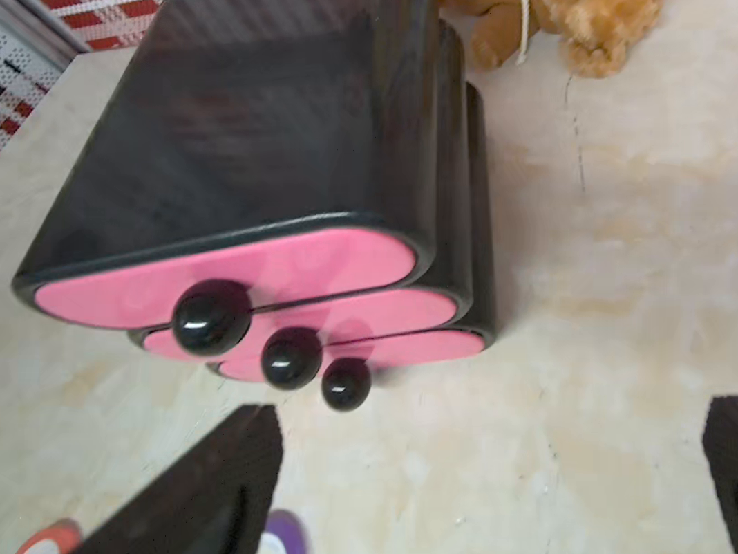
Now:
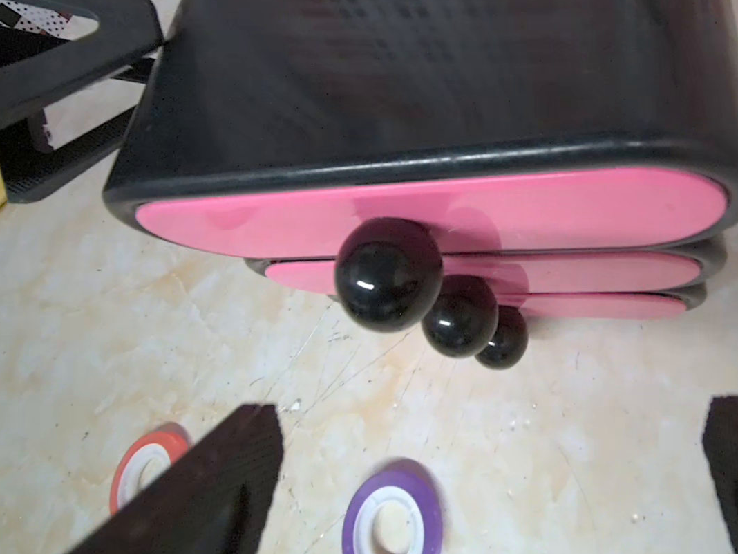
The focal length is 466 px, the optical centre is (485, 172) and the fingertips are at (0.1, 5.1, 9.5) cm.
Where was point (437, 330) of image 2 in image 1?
[271, 370]
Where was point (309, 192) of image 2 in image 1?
[157, 265]
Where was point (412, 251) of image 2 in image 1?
[226, 298]
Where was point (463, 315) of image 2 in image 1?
[291, 356]
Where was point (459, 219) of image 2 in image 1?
[255, 276]
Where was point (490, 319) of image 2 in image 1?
[315, 359]
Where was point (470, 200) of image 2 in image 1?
[256, 261]
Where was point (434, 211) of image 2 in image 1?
[238, 271]
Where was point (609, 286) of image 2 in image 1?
[403, 327]
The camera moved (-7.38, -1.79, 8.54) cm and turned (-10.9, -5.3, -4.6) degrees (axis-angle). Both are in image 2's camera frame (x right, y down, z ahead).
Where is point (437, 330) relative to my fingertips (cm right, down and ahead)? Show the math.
In image 1: (271, 370)
Lens distortion: small
Corrected for the turn = (271, 370) rotated by (10.9, 5.3, 4.6) degrees = (321, 253)
Shift in x = 321 − 437 = -116 px
Pixels from centre = 321 − 485 = -164 px
Depth = (focal length × move right − pixels from centre × move ahead) / shift = (466 × (-7.38) − (-164) × 8.54) / (-116) = (-3439.08 − (-1400.56)) / (-116) = -2038.52 / (-116) = 17.6 cm
Right of the camera ≈ -1.8 cm
Down from the camera ≈ 5.6 cm
Offset = (right, down, depth) − fingertips = (-1.8, 5.6, 17.6) − (0.1, 5.1, 9.5) = (-1.9, 0.5, 8.1) cm
Would closing now pinch that exact spot? no
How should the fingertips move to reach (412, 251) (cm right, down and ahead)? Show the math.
In image 1: (226, 298)
Lens distortion: small
Corrected for the turn = (226, 298) rotated by (10.9, 5.3, 4.6) degrees = (281, 185)
Shift in x = 281 − 412 = -131 px
Pixels from centre = 281 − 485 = -204 px
Depth = (focal length × move right − pixels from centre × move ahead) / shift = (466 × (-7.38) − (-204) × 8.54) / (-131) = (-3439.08 − (-1742.16)) / (-131) = -1696.92 / (-131) = 13.0 cm
Right of the camera = (x − centre x) × depth / focal length = (412 − 485) × 13.0 / 466 = -2.0 cm
Down from the camera = (y − centre y) × depth / focal length = (251 − 172) × 13.0 / 466 = 2.2 cm
Offset = (right, down, depth) − fingertips = (-2.0, 2.2, 13.0) − (0.1, 5.1, 9.5) = (-2.1, -2.9, 3.5) cm
Would closing now pinch that exact spot? no
